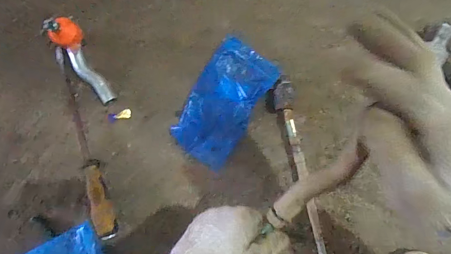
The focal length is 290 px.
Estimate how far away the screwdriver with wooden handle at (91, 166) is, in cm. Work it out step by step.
Edges: (56, 47), (115, 234)
Physical size: about 31.8 cm
Apparent size = sqrt((115 - 56)^2 + (234 - 47)^2) = 196 px
Distance from the camera = focal length * physical size / apparent size = 290 * 31.8 / 196 = 47.1 cm
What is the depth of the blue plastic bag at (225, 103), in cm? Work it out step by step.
Edges: (254, 50), (190, 155)
Physical size: about 19.8 cm
Apparent size = sqrt((254 - 190)^2 + (155 - 50)^2) = 123 px
Distance from the camera = focal length * physical size / apparent size = 290 * 19.8 / 123 = 46.7 cm
